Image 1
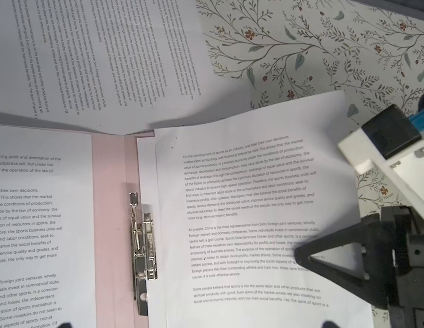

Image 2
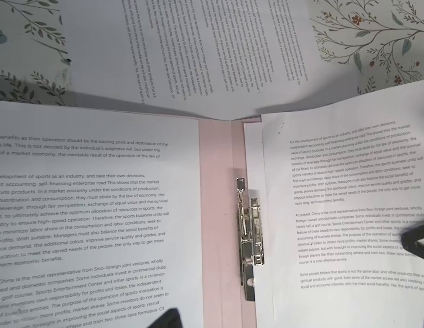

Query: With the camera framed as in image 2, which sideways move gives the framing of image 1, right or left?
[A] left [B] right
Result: B
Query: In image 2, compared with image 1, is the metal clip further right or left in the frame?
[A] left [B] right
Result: B
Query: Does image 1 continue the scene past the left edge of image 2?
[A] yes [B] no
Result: B
